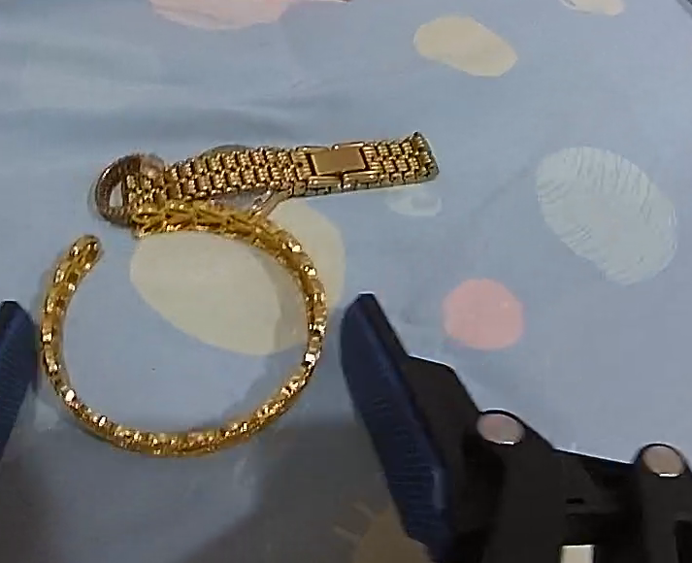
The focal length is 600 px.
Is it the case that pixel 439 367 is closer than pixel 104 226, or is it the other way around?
pixel 439 367

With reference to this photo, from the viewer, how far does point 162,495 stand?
10.6 centimetres

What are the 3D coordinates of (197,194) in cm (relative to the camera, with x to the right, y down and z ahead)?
(-3.4, -2.0, 13.5)

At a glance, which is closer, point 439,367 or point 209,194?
point 439,367

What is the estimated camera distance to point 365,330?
11.2 cm

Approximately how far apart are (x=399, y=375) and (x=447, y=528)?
0.031 m

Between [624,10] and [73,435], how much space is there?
0.250m

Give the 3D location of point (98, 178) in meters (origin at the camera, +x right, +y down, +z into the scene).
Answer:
(-0.059, -0.024, 0.135)

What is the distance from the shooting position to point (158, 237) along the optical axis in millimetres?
131

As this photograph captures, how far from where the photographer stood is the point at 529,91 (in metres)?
0.179

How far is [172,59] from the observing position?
0.519 ft

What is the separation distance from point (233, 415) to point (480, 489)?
0.180 feet

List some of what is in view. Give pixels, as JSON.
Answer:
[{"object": "gold watch band", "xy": [276, 176]}, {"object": "gold bangle", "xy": [188, 346]}]

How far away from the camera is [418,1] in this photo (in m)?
0.193

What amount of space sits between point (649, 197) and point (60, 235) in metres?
0.165

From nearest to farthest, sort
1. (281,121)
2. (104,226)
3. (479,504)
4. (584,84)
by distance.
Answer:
(479,504)
(104,226)
(281,121)
(584,84)

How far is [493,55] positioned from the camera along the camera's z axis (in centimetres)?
18.4

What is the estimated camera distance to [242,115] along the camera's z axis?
0.501ft
